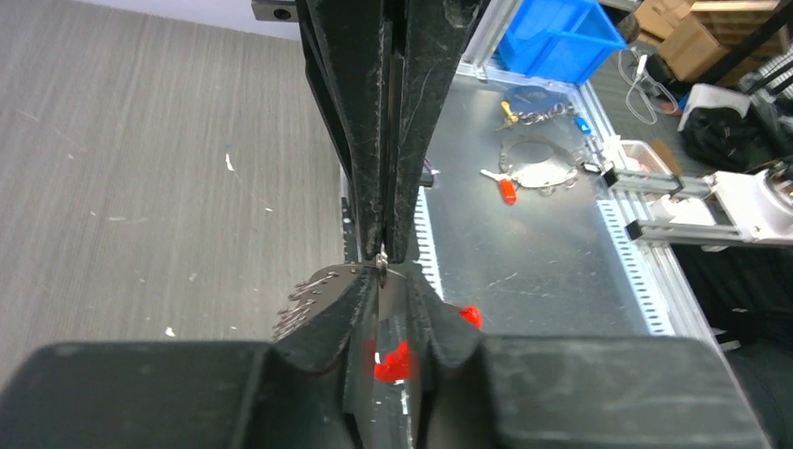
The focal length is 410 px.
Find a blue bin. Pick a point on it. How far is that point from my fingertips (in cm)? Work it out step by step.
Where the fingertips would meet: pixel (389, 275), depth ≈ 14.9 cm
Blue bin: pixel (563, 37), depth ≈ 77.9 cm
Ahead = object depth - fingertip depth = 77.9 - 14.9 = 63.0 cm
Right of the fingertips ≈ 32.7 cm
Down from the fingertips ≈ -38.5 cm
Total distance = √(ahead² + right² + down²) = √(63.0² + 32.7² + (-38.5)²) = 80.7 cm
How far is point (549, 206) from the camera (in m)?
0.68
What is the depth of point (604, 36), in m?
0.85
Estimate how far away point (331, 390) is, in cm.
6.7
